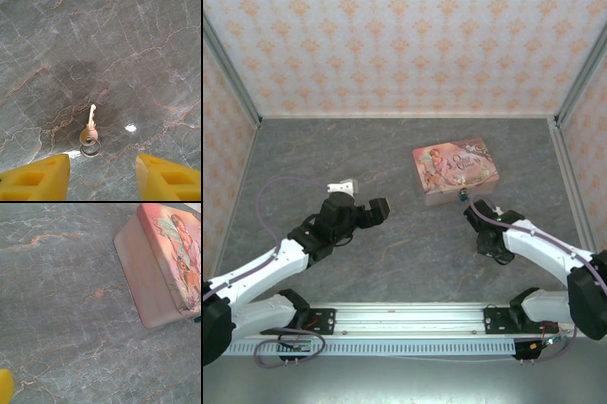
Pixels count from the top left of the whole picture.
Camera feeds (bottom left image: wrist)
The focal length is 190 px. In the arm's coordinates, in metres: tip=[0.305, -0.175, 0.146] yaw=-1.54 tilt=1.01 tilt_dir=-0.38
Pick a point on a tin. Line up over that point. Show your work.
Tin: pixel (186, 263)
Where the gripper would land: (39, 389)
Gap right in the image ≈ 0.158 m
Gap up in the image ≈ 0.165 m
Image right, in the arm's axes = (cos(yaw), sin(yaw)) = (cos(-1.54), sin(-1.54)) = (0.031, -1.000)
Image up, in the arm's axes = (-sin(yaw), cos(yaw)) = (1.000, 0.031)
Move = gap right × image right + gap up × image up = 0.158 × (0.031, -1.000) + 0.165 × (1.000, 0.031) = (0.170, -0.153) m
Goal = tip + move = (0.305, -0.175) + (0.170, -0.153) = (0.475, -0.328) m
Distance to move = √(0.170² + (-0.153)²) = 0.229 m
Lined up before moving (within 0.02 m)? 0.229 ≥ 0.02, so no
